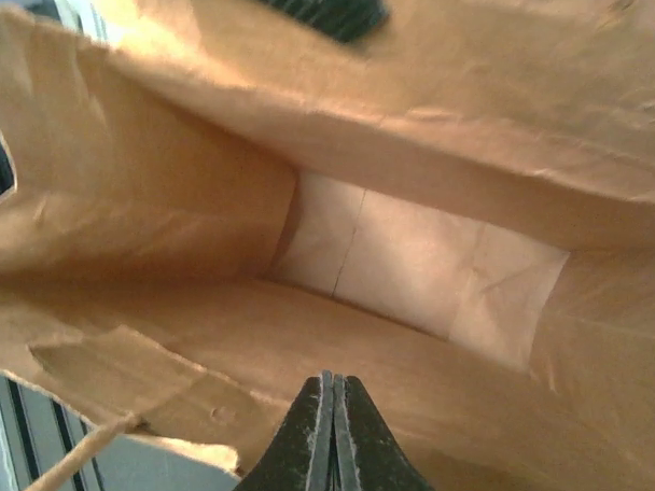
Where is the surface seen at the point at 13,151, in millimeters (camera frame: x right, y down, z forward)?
(-119, -36, 156)

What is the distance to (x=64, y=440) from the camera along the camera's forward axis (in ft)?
1.162

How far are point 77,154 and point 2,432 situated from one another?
1.058ft

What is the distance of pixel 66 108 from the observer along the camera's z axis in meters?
0.168

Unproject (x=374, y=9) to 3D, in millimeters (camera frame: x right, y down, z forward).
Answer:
(12, -60, 106)

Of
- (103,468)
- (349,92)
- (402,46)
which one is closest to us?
(402,46)

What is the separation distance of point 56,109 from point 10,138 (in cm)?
2.1

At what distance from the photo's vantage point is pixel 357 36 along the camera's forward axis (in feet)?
0.400

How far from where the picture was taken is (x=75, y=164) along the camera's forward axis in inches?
6.82

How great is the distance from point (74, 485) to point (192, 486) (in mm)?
97

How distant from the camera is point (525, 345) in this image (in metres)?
0.304

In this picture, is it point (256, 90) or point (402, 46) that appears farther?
point (256, 90)

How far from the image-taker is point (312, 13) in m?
0.114

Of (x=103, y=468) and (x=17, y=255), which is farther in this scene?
(x=103, y=468)

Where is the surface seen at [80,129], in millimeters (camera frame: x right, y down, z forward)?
(-103, -48, 173)

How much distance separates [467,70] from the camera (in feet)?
0.404

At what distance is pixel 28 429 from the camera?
356 millimetres

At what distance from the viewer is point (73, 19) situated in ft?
1.609

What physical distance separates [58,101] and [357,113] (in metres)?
0.119

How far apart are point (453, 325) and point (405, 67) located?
0.250 metres

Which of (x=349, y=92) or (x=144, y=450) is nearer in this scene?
(x=349, y=92)

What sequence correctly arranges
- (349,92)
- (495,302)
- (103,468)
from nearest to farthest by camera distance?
1. (349,92)
2. (495,302)
3. (103,468)
